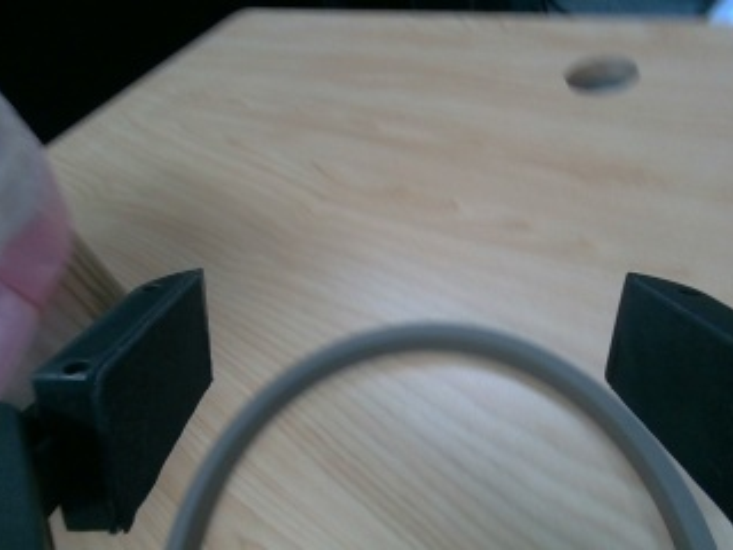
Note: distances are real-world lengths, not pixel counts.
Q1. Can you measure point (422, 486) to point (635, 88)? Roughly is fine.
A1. 0.31 metres or so.

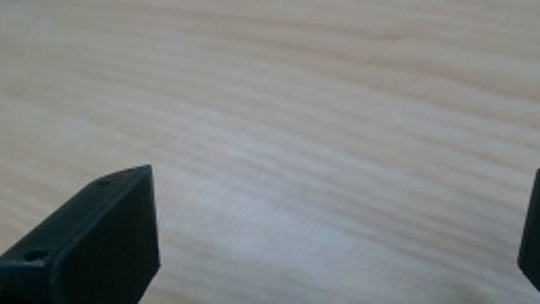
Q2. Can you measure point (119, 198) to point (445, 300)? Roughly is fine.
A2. 0.08 metres or so.

